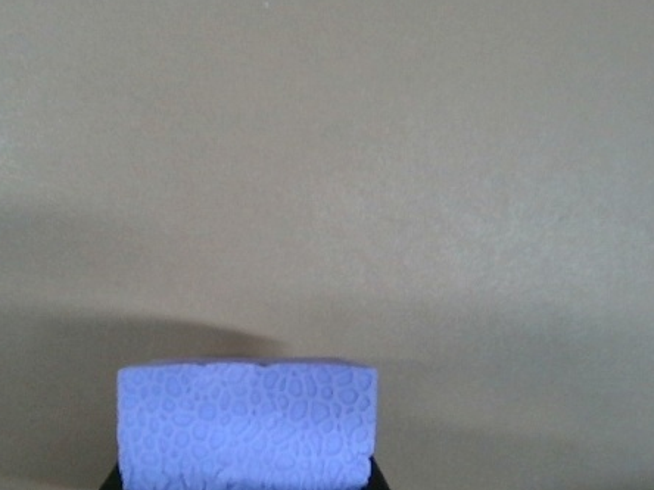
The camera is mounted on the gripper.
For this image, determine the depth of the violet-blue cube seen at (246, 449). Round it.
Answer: 5 inches.
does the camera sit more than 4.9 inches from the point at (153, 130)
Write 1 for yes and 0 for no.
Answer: 1
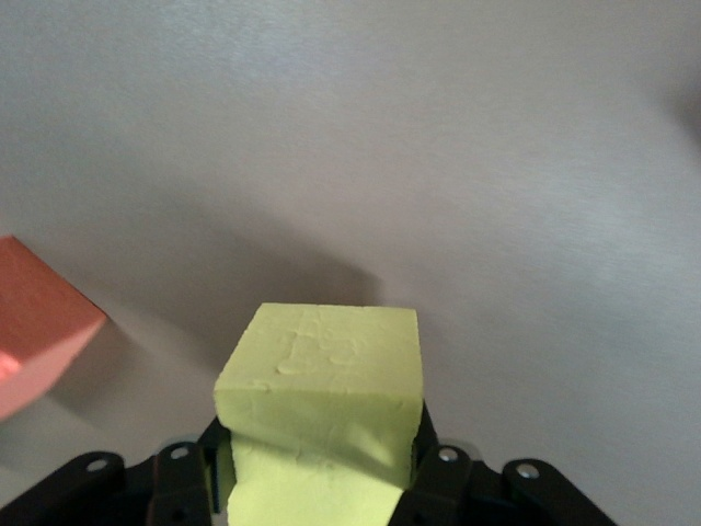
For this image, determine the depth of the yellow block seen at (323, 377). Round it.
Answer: 5 inches.
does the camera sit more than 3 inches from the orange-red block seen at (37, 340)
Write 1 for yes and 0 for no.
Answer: 1
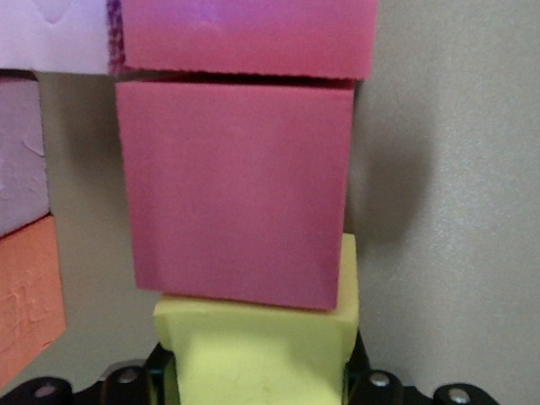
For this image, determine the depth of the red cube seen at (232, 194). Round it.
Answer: 4 inches.
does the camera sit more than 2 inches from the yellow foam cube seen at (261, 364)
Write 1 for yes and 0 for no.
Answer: 1
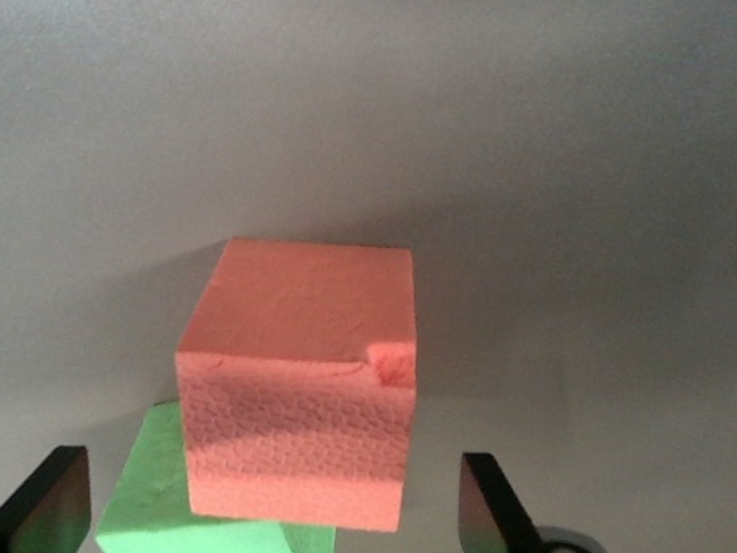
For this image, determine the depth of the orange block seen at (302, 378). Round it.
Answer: 6 inches.
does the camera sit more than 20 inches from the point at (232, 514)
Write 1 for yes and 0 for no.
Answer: 0
